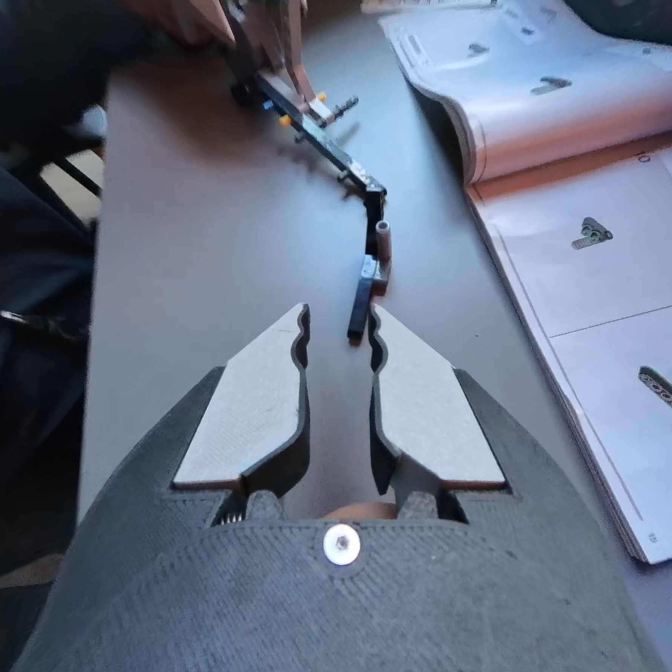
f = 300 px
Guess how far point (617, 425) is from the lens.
Roughly 0.136m from the viewpoint.

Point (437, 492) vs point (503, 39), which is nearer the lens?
The closer one is point (437, 492).

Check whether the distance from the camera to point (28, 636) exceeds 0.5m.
no

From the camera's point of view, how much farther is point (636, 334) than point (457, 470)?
It's 0.082m deeper.

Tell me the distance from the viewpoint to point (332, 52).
I'd say 0.246m.

